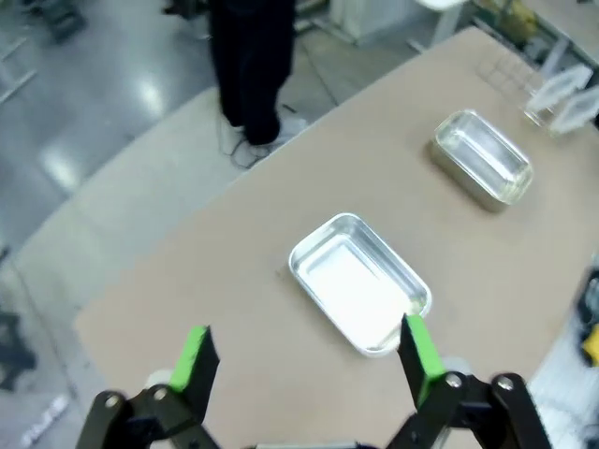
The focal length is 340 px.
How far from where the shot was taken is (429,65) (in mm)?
683

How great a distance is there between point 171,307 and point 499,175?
0.63 meters

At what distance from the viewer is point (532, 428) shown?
64mm

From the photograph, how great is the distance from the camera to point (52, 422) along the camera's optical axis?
3.585ft

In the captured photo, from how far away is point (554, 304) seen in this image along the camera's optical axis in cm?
48.4

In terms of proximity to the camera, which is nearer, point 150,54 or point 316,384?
point 316,384

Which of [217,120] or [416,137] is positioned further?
[217,120]

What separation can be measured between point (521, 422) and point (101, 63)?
2.74 m

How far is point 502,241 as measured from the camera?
20.75 inches

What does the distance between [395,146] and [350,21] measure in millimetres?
1792

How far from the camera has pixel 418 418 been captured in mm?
77

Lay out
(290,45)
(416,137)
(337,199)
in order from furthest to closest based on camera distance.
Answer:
(290,45) > (416,137) > (337,199)

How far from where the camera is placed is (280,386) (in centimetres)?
44.0

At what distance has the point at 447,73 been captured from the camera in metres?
0.68

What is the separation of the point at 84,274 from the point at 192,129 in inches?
36.85

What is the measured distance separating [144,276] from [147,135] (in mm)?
1477

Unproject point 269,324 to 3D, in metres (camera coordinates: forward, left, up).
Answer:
(0.474, 0.045, -0.135)

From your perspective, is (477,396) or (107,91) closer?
(477,396)

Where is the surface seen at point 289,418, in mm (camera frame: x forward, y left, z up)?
(423, 15, -263)

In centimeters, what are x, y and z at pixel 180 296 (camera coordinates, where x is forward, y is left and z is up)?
(48.6, 18.2, -10.2)

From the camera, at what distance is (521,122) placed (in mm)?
633

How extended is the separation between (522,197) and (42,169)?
2.30 metres

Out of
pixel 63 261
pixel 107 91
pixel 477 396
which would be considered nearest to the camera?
pixel 477 396
